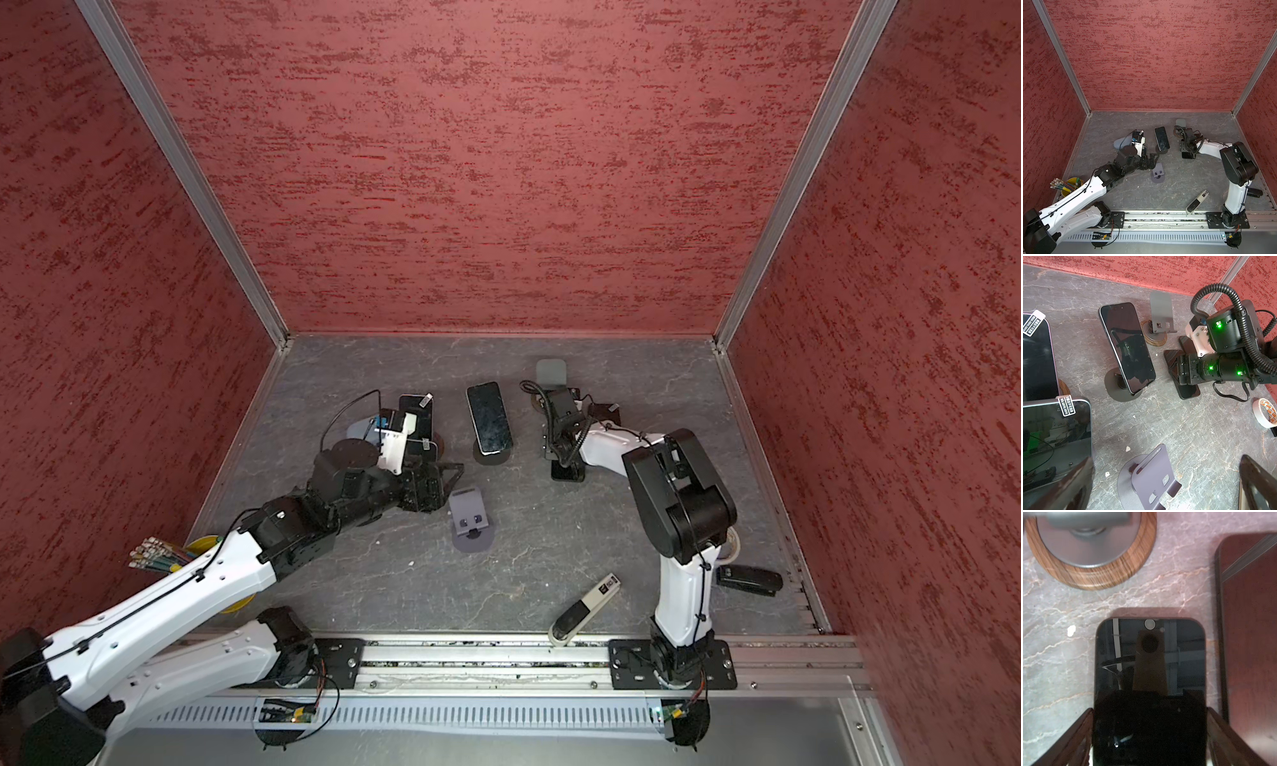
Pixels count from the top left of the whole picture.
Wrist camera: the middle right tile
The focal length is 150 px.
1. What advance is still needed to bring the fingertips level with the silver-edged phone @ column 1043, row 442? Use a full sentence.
In the pointing direction, the distance still to close between the jaws and the silver-edged phone @ column 1043, row 442 is 4.4 centimeters.
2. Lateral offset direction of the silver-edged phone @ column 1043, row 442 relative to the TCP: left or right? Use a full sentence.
To grasp the silver-edged phone @ column 1043, row 442, the jaws have to slide left.
